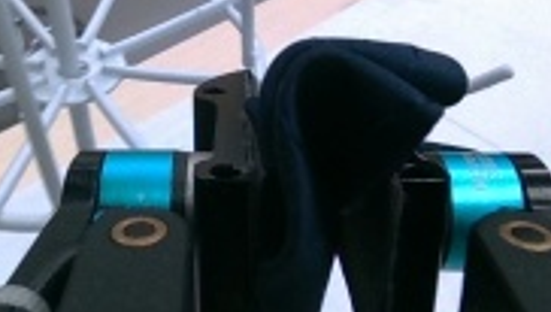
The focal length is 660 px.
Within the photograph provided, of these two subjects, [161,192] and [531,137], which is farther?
[531,137]

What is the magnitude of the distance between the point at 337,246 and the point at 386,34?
45.8cm

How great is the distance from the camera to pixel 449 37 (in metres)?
0.54

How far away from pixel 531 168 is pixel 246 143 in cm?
3.8

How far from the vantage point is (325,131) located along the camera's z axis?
0.09 meters

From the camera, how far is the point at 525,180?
0.09m

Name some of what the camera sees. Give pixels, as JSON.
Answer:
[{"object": "dark navy bow tie", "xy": [346, 143]}]

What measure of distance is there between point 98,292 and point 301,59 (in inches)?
1.70

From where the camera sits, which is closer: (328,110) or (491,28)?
(328,110)

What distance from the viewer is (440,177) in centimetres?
8.6

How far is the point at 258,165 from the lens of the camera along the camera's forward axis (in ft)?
0.30

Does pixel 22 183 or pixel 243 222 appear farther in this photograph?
pixel 22 183

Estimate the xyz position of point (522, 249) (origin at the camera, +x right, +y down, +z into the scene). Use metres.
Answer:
(0.026, 0.010, 0.072)

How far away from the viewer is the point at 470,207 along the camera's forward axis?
8.6cm

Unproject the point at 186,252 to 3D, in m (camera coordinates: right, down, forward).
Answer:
(-0.009, 0.010, 0.069)

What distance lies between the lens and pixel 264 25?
0.55 meters

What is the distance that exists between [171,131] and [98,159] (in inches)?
13.97

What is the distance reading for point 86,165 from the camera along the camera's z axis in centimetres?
9.1
